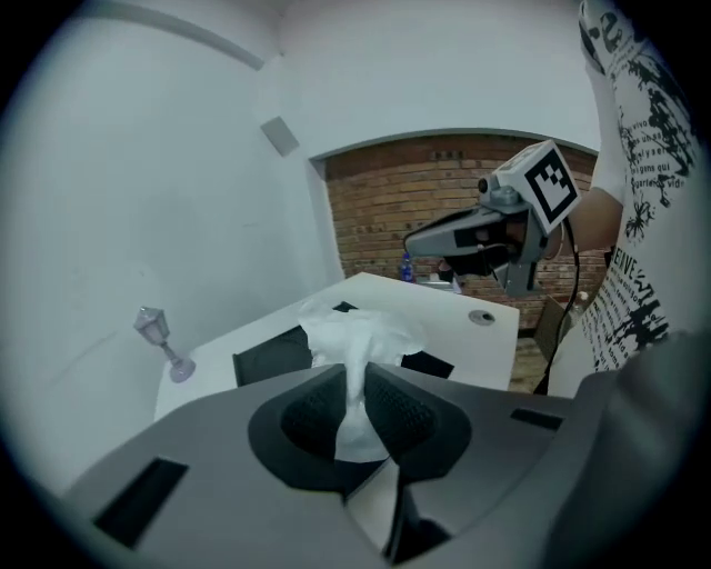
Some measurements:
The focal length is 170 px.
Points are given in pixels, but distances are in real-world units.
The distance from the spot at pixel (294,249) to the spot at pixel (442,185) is 111.9cm.
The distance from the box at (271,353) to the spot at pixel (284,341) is 3.6cm.
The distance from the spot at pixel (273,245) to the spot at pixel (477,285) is 148.0cm.
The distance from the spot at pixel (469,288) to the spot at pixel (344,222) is 111.8cm.
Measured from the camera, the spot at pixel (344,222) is 130.0cm away.
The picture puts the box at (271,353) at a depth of 27.7cm.
